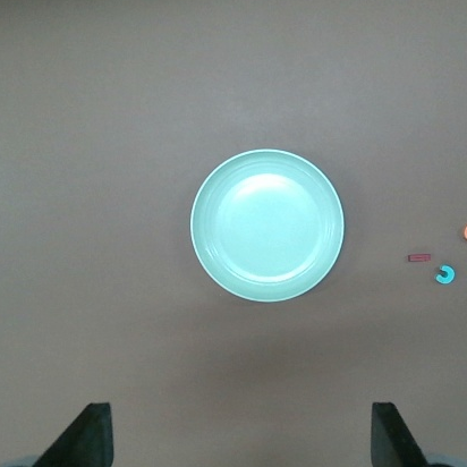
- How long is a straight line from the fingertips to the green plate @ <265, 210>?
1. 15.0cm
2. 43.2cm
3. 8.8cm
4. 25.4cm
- 2.
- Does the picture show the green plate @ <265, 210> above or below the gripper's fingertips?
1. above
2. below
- 1.
